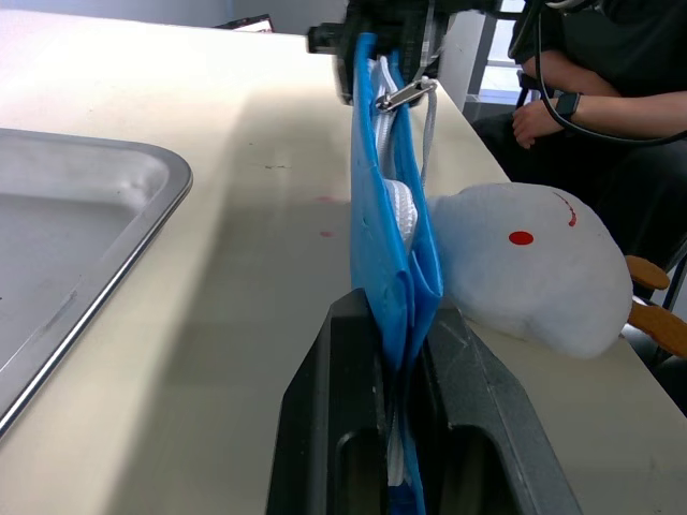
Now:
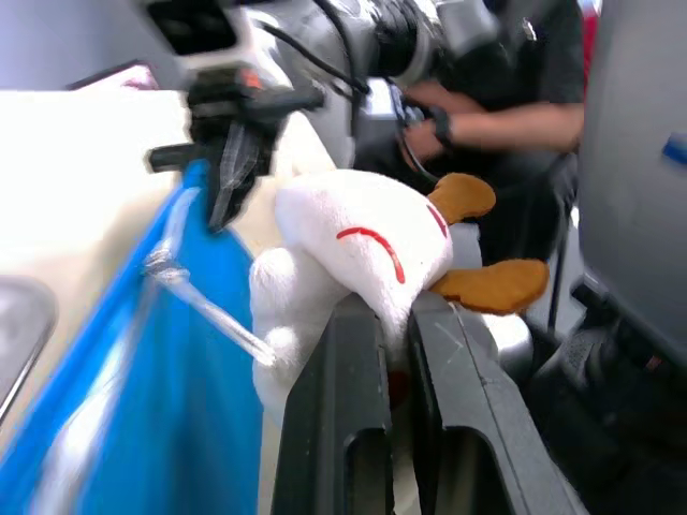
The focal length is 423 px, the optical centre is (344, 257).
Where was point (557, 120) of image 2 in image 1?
out of view
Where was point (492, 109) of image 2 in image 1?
[628, 95]
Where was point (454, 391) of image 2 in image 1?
on the gripper
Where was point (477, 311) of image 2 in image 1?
on the gripper
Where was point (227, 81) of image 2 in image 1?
out of view
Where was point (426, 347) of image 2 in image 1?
on the gripper
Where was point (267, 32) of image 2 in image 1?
out of view
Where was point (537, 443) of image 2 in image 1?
on the gripper
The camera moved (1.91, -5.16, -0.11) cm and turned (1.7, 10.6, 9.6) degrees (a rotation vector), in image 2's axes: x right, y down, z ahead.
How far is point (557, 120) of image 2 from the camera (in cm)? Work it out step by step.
Match in image 1: out of view, so can't triangulate
Depth ≈ 83.0 cm
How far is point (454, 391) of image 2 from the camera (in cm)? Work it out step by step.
Match in image 1: it moves with the camera, so can't triangulate
Depth ≈ 6.1 cm
